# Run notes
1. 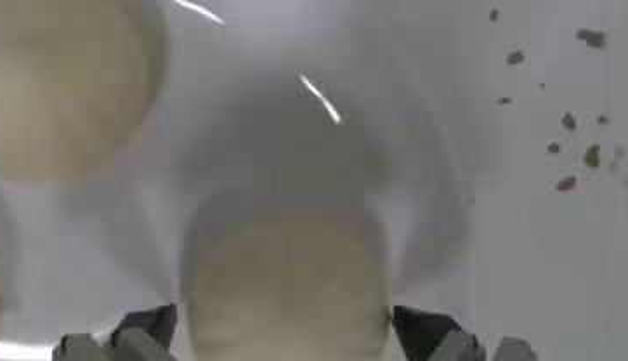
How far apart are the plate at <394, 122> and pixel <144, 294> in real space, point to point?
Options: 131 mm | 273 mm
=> 131 mm
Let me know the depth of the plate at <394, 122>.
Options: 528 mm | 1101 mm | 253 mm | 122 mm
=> 253 mm
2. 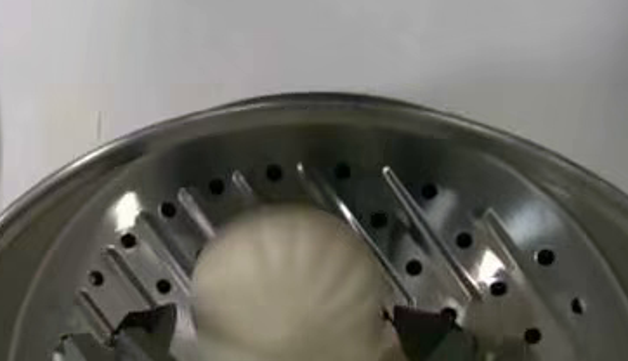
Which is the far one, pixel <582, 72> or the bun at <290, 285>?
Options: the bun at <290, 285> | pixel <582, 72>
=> pixel <582, 72>
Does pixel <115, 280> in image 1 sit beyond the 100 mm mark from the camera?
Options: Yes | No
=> Yes
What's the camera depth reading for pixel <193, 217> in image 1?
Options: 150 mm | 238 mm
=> 238 mm
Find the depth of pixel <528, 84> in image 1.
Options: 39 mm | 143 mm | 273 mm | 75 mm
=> 273 mm
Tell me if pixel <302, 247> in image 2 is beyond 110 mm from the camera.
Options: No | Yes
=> Yes
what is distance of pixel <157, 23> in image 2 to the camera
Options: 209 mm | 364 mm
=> 364 mm
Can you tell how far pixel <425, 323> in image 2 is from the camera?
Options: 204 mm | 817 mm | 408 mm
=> 204 mm
